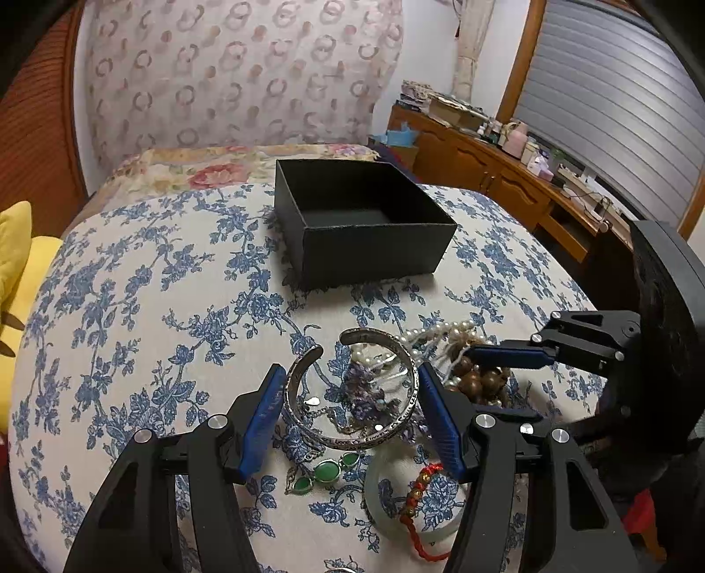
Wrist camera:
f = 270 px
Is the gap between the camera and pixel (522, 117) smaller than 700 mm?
no
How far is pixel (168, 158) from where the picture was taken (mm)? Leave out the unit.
895
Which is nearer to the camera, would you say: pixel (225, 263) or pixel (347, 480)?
pixel (347, 480)
